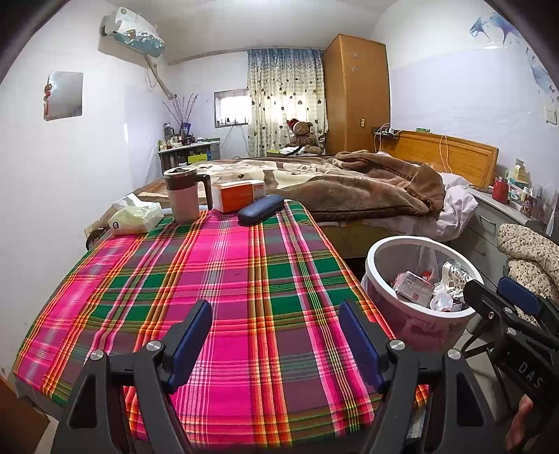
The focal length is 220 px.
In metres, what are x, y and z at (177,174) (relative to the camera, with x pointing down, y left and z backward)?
(-0.164, 0.232, -0.444)

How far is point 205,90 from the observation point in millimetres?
2225

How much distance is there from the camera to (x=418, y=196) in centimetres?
83.0

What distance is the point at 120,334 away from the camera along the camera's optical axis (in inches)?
8.01

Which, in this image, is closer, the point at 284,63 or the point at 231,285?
the point at 231,285

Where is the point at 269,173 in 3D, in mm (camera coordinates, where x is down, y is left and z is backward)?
(-389, 43, -1130)

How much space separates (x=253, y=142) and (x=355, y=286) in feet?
8.990

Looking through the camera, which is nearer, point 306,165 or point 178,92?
point 306,165

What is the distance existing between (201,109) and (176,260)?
286.2 centimetres

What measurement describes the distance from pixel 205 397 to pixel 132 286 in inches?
9.20

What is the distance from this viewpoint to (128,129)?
58.95 inches

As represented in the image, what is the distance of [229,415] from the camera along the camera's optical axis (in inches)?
5.43

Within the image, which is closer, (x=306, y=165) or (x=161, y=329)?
(x=161, y=329)

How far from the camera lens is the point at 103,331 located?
0.202 m

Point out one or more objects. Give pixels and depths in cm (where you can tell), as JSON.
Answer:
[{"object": "lidded mug", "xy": [185, 196], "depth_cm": 47.9}, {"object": "dark glasses case", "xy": [261, 209]}, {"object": "tissue pack", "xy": [133, 217], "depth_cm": 44.1}, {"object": "orange box", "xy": [238, 196], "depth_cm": 53.3}]

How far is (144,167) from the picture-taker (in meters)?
1.910

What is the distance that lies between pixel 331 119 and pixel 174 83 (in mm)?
2212

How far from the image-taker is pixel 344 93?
171.0cm
